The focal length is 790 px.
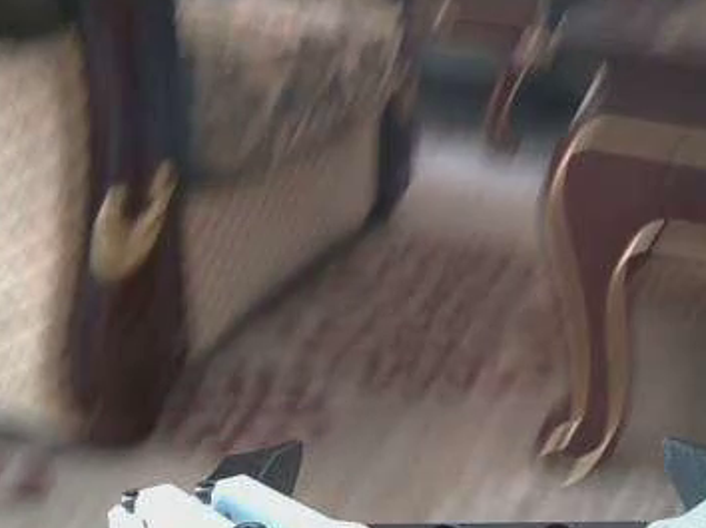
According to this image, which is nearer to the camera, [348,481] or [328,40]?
[348,481]

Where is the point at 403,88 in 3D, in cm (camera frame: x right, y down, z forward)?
(10.1, -34.0, 152.9)

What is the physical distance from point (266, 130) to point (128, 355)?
0.308 meters

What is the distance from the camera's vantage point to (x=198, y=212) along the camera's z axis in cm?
96.4

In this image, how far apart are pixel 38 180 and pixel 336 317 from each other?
1.860 ft

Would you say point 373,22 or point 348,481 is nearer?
point 348,481

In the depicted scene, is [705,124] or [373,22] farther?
[373,22]

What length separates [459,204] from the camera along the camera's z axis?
1781 mm

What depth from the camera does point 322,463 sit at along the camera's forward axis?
35.99 inches

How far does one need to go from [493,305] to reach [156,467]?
24.77 inches

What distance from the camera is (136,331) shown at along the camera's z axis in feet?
2.863

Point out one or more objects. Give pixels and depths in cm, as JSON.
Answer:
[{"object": "curved table leg", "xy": [601, 305], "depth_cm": 80.6}]

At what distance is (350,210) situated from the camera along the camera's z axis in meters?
1.428

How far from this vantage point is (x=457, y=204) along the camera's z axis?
70.08 inches

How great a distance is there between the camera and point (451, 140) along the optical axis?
2312 millimetres

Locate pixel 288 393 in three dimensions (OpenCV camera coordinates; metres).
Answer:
(-0.083, 0.171, 1.047)

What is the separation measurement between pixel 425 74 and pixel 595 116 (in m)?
2.076

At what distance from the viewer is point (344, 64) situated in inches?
43.34
